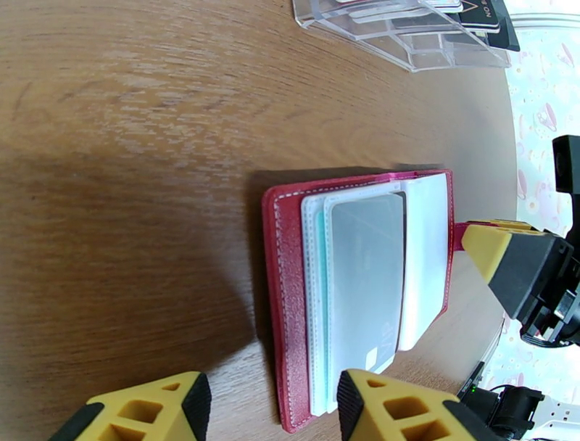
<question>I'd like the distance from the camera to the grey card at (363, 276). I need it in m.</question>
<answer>0.117 m</answer>
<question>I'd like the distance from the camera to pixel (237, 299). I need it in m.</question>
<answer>0.094 m</answer>
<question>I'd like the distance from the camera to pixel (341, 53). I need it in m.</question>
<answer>0.111 m</answer>
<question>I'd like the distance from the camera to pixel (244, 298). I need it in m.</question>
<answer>0.095 m</answer>
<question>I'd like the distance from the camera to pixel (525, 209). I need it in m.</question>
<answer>0.488 m</answer>
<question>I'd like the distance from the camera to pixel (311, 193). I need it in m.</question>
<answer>0.100 m</answer>
